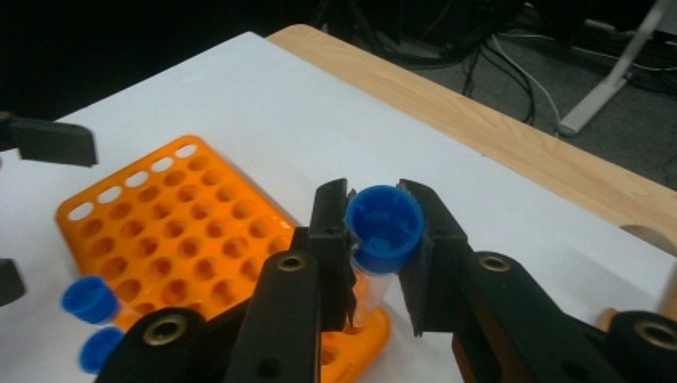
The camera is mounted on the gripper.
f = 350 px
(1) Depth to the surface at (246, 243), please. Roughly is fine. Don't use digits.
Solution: Twenty-four centimetres.
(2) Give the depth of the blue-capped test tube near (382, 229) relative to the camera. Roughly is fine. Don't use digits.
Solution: Nine centimetres.
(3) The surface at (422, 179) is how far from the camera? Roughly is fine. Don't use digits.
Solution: Thirty-three centimetres.
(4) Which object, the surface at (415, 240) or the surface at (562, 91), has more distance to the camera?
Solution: The surface at (562, 91).
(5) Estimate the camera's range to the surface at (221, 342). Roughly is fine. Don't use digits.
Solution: Six centimetres.
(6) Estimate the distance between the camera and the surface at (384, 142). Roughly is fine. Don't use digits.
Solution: Thirty-six centimetres.
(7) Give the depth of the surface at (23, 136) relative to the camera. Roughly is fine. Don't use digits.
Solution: Twenty centimetres.
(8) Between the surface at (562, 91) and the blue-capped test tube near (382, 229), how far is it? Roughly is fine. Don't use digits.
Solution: One hundred sixty-five centimetres.
